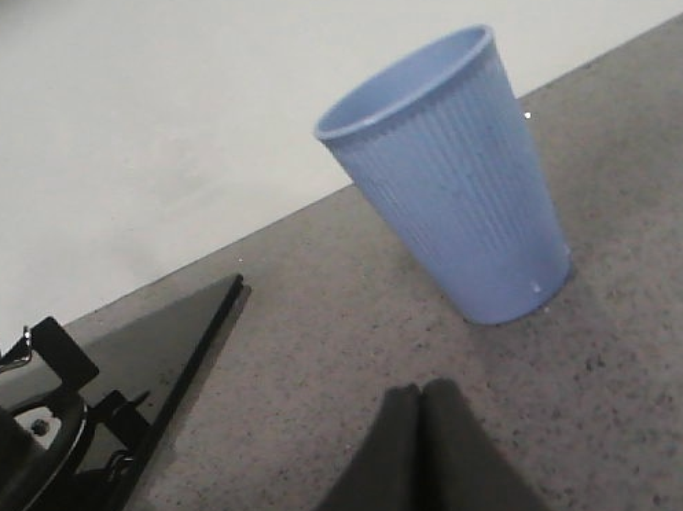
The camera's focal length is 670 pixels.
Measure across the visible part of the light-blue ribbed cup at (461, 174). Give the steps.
Actual size ≈ 12.6 cm
Endpoints: (392, 65), (543, 302)
Size in the image = sqrt((543 - 392)^2 + (302 - 65)^2) = 281 px
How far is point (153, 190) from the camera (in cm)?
59.1
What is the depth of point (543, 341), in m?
0.27
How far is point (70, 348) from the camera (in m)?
0.43
